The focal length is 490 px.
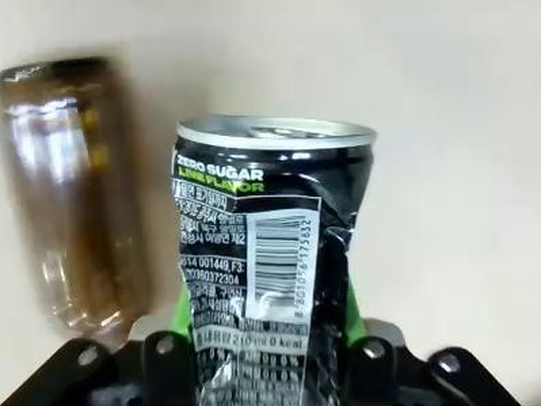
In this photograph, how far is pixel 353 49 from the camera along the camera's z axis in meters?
0.219

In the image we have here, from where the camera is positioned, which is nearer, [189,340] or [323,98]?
[189,340]

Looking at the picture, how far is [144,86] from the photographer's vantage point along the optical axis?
0.212 m

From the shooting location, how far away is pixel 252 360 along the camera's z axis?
11.3 centimetres

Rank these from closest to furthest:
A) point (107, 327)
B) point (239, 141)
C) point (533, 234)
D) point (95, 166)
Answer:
point (239, 141)
point (95, 166)
point (107, 327)
point (533, 234)

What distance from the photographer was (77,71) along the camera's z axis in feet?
0.531

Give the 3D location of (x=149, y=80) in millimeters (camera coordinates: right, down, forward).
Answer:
(-54, -55, 211)

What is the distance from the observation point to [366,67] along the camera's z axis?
222mm

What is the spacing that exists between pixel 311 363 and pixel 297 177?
4.5 cm

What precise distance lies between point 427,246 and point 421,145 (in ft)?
0.181

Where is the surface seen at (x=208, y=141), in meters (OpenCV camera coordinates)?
(-0.013, -0.013, 0.105)

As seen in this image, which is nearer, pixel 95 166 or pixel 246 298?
pixel 246 298

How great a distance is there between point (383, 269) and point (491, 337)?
0.320ft

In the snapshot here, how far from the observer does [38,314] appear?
0.239 m

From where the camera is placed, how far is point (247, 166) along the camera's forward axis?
0.103 meters

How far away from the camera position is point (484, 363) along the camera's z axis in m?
0.287

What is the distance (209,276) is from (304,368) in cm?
3.2

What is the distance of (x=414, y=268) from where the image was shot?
0.847ft

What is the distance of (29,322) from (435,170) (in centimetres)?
23.0

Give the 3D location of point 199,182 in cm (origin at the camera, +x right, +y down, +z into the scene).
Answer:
(-1.5, -0.4, 10.7)

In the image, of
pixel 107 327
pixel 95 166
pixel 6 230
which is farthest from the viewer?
pixel 6 230

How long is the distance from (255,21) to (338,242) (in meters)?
0.135

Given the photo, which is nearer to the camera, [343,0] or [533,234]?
[343,0]
